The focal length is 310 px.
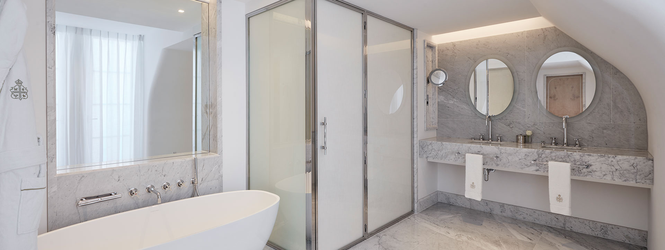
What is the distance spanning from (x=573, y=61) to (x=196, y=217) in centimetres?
387

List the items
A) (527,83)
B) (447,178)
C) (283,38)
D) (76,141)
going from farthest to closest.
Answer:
(447,178) → (527,83) → (283,38) → (76,141)

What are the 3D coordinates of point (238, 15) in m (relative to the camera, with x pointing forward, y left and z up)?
(2.76, 0.85, 0.99)

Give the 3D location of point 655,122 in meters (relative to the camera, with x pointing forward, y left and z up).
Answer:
(2.30, -2.42, 0.02)

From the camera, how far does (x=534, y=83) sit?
3.43 m

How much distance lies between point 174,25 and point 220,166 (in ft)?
4.07

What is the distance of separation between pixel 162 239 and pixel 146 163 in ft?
1.85

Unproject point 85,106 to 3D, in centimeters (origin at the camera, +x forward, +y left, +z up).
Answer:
(210, 169, 13)

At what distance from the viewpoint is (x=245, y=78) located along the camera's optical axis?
9.27 feet

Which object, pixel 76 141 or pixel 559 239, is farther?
pixel 559 239

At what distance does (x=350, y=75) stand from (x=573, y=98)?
238 centimetres

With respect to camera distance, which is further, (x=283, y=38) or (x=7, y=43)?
(x=283, y=38)

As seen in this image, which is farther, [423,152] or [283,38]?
[423,152]

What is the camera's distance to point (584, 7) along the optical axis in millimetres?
1784

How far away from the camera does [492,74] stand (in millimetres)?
3723

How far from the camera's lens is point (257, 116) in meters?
2.75

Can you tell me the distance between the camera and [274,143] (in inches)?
105

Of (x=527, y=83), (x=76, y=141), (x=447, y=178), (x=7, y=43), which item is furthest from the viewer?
(x=447, y=178)

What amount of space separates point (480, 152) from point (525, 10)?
4.83 feet

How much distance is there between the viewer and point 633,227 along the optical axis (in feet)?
9.47

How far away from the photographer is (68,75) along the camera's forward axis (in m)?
2.00

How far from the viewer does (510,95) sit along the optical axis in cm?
360

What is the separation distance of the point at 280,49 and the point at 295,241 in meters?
1.63
